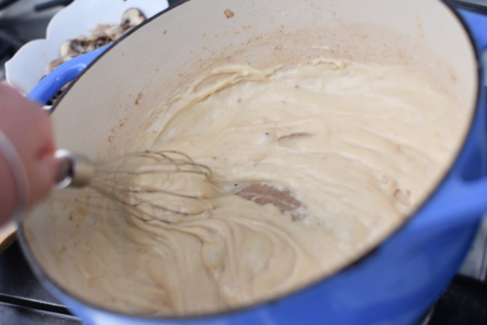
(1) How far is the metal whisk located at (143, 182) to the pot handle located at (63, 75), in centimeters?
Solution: ~10.0 cm
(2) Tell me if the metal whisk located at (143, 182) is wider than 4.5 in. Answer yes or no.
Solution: no
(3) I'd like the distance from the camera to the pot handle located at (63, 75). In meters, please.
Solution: ~0.475 m
